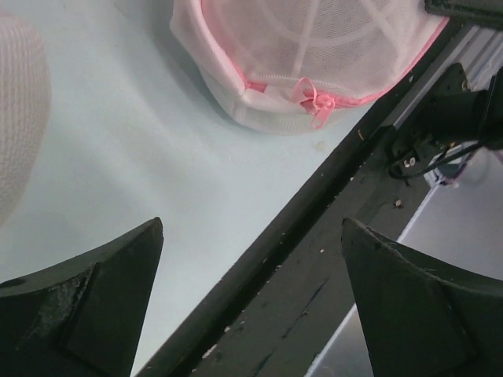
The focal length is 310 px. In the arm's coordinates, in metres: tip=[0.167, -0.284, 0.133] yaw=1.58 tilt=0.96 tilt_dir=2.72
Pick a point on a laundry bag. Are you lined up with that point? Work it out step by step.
Laundry bag: pixel (285, 64)
Going straight down, the gripper lands at: (176, 206)
Offset right in the picture ≈ 0.042 m
Offset up in the picture ≈ 0.094 m
Picture right, in the arm's axes = (cos(yaw), sin(yaw)) = (cos(1.58), sin(1.58)) = (-0.009, 1.000)
Picture up, in the arm's axes = (-sin(yaw), cos(yaw)) = (-1.000, -0.009)
Move = offset right × picture right + offset up × picture up = 0.042 × (-0.009, 1.000) + 0.094 × (-1.000, -0.009) = (-0.094, 0.041) m
Target = tip + move = (0.167, -0.284) + (-0.094, 0.041) = (0.073, -0.243) m
Length of the move = √((-0.094)² + 0.041²) = 0.103 m
Lined up (within 0.02 m)? 0.103 ≥ 0.02, so no
